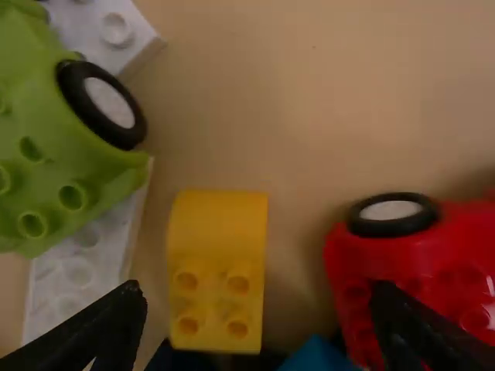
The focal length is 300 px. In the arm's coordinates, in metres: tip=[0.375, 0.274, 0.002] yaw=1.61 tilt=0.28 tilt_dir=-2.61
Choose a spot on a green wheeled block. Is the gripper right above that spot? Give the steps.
Green wheeled block: at (69, 146)
Where the gripper would land: (256, 294)
Offset right in the image ≈ -0.044 m
Offset up in the image ≈ 0.048 m
Image right, in the arm's axes = (cos(yaw), sin(yaw)) = (cos(1.61), sin(1.61)) = (-0.039, 0.999)
Image up, in the arm's axes = (-sin(yaw), cos(yaw)) = (-0.999, -0.039)
Move = offset right * image right + offset up * image up = -0.044 * (-0.039, 0.999) + 0.048 * (-0.999, -0.039) = (-0.046, -0.046) m
New position = tip + move = (0.375, 0.274) + (-0.046, -0.046) = (0.329, 0.228) m
Distance to move = sqrt((-0.046)^2 + (-0.046)^2) = 0.065 m
Lined up (within 0.02 m)? 0.065 >= 0.02, so no
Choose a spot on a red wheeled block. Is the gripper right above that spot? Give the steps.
Red wheeled block: at (418, 270)
Where the gripper would land: (256, 294)
Offset right in the image ≈ 0.046 m
Offset up in the image ≈ 0.011 m
Image right, in the arm's axes = (cos(yaw), sin(yaw)) = (cos(1.61), sin(1.61)) = (-0.039, 0.999)
Image up, in the arm's axes = (-sin(yaw), cos(yaw)) = (-0.999, -0.039)
Move = offset right * image right + offset up * image up = 0.046 * (-0.039, 0.999) + 0.011 * (-0.999, -0.039) = (-0.013, 0.046) m
New position = tip + move = (0.375, 0.274) + (-0.013, 0.046) = (0.362, 0.320) m
Distance to move = sqrt((-0.013)^2 + 0.046^2) = 0.048 m
Lined up (within 0.02 m)? 0.048 >= 0.02, so no
